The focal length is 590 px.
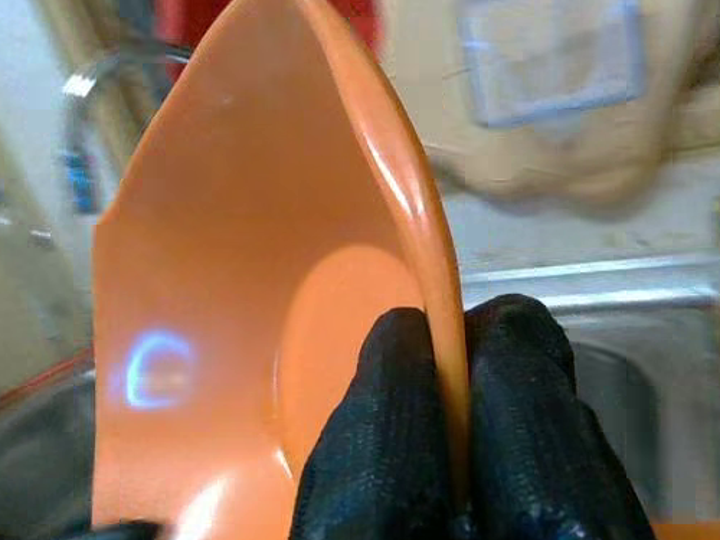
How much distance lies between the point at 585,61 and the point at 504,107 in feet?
0.217

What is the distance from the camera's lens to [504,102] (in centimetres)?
44.0

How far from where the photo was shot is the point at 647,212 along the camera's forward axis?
466 mm

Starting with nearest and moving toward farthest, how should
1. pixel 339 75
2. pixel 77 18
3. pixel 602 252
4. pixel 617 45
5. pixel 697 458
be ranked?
pixel 339 75 < pixel 697 458 < pixel 617 45 < pixel 602 252 < pixel 77 18

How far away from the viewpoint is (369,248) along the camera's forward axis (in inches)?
6.18

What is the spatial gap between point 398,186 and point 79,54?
0.732 meters

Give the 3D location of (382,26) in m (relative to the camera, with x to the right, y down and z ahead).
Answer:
(0.020, -0.216, 0.508)

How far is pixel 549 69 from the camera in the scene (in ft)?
1.395

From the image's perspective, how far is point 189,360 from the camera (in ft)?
0.727

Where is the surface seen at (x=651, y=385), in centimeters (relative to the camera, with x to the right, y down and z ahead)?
(19.6, 7.7, 37.6)

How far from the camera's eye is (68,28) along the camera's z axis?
67.5 cm

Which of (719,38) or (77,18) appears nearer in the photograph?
(719,38)

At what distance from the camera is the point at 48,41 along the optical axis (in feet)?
2.283

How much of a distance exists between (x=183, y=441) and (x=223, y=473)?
20 mm

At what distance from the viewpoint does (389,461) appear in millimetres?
61

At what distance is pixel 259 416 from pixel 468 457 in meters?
0.154

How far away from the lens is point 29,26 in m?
0.696

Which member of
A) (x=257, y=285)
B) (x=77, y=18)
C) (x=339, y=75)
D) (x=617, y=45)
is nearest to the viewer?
(x=339, y=75)

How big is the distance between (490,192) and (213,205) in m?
0.359

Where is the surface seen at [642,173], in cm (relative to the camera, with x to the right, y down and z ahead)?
(22.5, -7.7, 44.5)

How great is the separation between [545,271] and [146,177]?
406 millimetres

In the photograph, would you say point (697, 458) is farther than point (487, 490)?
Yes

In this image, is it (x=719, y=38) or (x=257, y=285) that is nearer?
(x=257, y=285)
